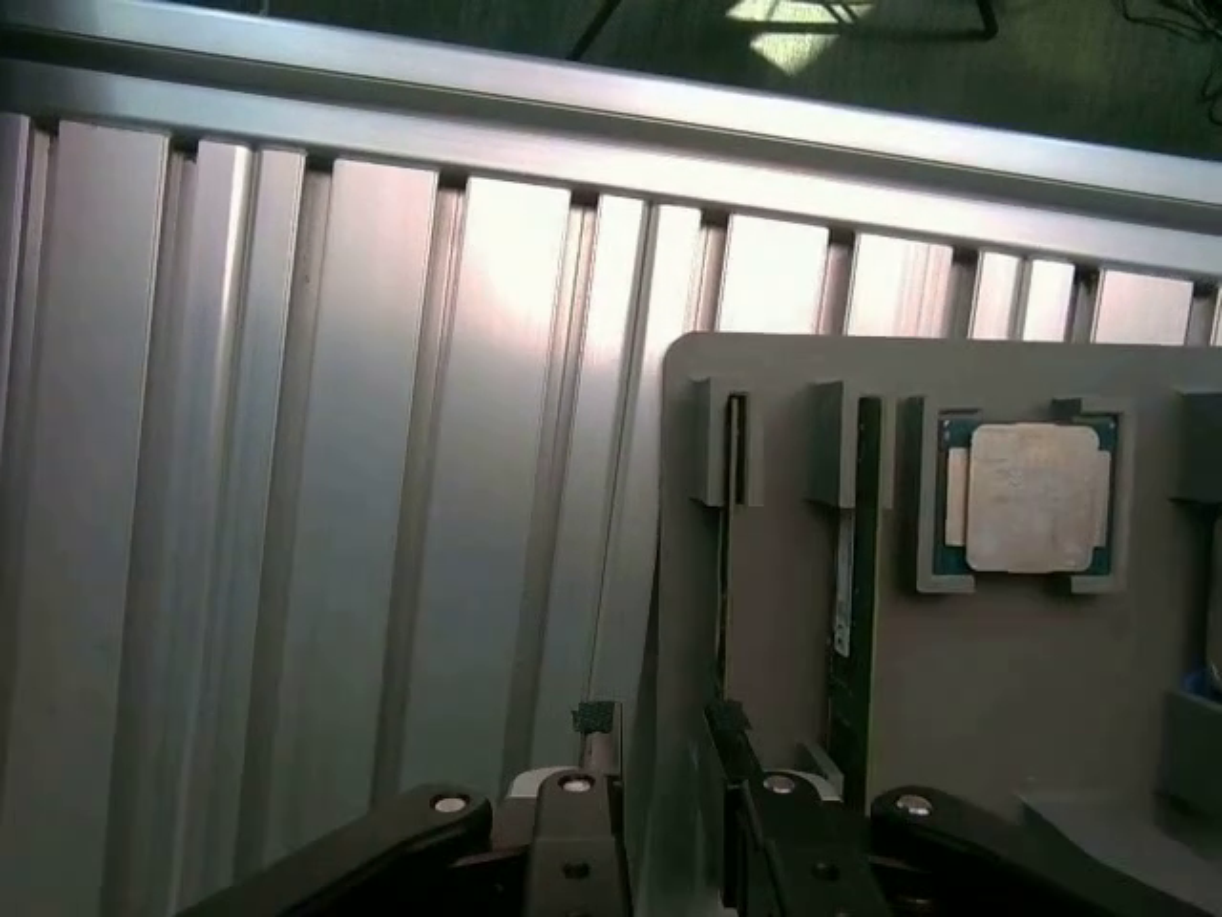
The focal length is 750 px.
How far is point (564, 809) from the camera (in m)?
0.096
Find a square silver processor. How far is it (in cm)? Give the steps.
Pixel: (1037, 495)
Edges: (1035, 571), (1040, 424)
Size in pixels = sqrt((1040 - 1035)**2 + (571 - 424)**2) = 147 px
Physical size ~ 4.3 cm
Distance = focal length * physical size / size in pixels = 750 * 4.3 / 147 = 21.9 cm
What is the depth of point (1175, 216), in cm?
23.8
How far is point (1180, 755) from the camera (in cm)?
23.0
